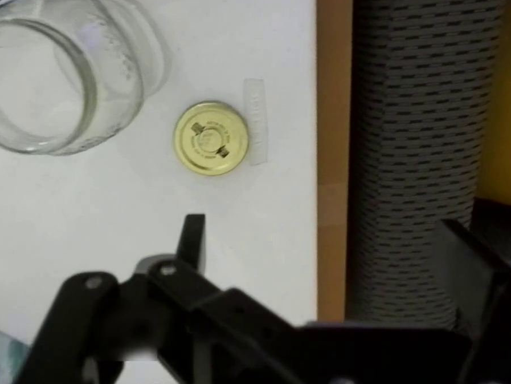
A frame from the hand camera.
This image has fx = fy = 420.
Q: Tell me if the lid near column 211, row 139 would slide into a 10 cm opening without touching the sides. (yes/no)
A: yes
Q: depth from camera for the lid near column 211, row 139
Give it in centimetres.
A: 36.3 cm
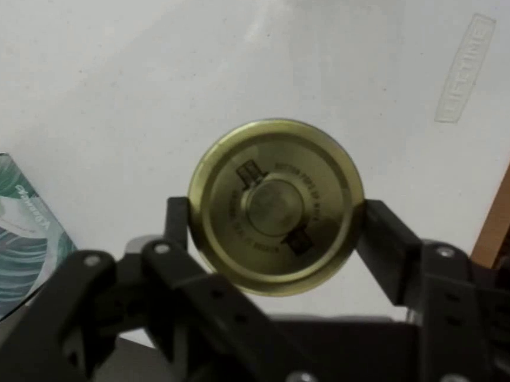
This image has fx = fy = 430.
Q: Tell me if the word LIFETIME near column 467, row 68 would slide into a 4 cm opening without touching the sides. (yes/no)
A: yes
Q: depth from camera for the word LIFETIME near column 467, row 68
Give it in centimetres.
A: 30.9 cm
